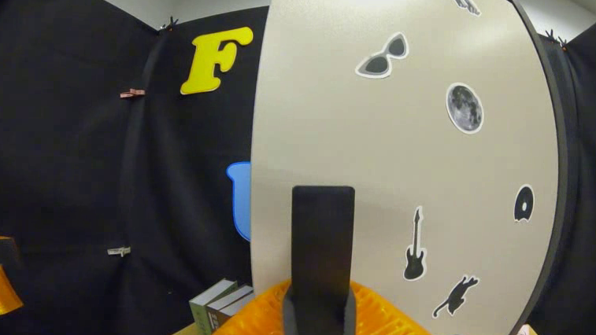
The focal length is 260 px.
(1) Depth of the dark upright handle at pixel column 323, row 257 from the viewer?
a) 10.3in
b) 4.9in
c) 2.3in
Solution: b)
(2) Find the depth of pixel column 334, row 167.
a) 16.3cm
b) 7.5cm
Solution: a)
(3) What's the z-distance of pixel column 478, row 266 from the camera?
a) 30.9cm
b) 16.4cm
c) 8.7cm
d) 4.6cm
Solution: b)
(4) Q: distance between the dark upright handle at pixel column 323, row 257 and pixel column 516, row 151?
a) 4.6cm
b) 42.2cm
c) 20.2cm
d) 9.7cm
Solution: c)
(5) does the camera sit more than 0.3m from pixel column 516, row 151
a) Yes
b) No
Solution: b)
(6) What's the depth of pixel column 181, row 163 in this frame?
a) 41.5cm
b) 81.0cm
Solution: b)
